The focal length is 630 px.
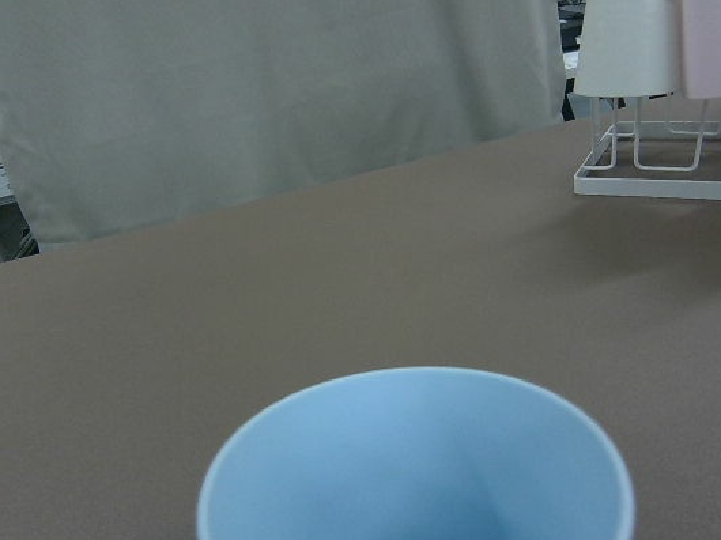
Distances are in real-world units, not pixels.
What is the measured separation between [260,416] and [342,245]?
355mm

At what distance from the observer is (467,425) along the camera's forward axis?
6.78 inches

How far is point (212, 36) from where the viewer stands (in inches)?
43.91

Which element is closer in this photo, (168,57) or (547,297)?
(547,297)

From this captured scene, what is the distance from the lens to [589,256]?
421 millimetres

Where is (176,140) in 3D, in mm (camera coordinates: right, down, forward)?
(-341, -240, 1176)

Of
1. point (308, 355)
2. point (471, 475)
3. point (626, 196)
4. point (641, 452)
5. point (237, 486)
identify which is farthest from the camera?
point (626, 196)

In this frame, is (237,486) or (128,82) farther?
(128,82)

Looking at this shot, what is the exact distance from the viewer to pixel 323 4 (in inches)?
44.31

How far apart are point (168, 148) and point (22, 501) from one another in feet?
3.08

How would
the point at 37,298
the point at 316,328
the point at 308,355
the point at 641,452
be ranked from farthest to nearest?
the point at 37,298 > the point at 316,328 > the point at 308,355 > the point at 641,452

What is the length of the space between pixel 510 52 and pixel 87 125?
2.573ft

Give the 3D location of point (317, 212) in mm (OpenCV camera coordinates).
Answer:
(-39, -53, 584)

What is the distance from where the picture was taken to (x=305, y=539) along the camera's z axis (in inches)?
6.53

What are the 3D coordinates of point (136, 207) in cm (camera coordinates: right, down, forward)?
(-42.9, -12.0, 122.1)

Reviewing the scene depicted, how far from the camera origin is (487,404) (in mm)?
169

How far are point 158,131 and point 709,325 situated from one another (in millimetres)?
1038

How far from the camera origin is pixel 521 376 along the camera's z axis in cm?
33.1

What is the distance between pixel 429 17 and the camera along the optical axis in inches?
45.23

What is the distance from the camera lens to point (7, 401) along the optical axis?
16.17 inches

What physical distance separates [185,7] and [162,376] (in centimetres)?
88.1

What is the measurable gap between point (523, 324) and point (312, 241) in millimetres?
217
